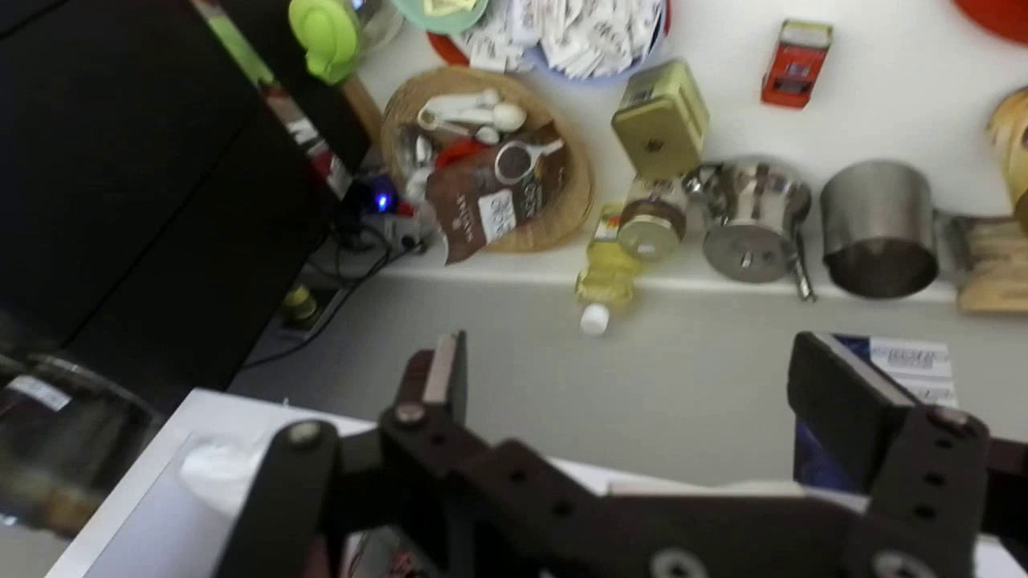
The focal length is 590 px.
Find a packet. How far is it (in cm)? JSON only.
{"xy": [491, 191], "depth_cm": 70.0}
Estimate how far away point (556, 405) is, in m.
0.741
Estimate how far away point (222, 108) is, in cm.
63.8
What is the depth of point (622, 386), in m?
0.726
